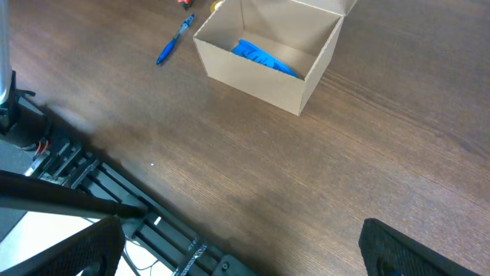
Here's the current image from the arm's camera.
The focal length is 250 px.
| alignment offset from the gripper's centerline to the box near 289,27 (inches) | right: 3.2; up: 2.6 |
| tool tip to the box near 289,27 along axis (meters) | 0.420 |
